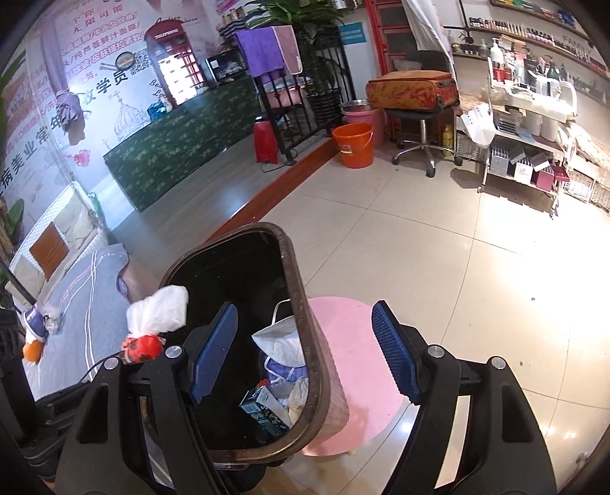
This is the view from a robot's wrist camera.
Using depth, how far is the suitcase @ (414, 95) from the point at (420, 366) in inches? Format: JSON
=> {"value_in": 52.9}
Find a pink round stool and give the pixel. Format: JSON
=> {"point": [358, 366]}
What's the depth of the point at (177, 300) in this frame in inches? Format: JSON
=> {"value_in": 6.5}
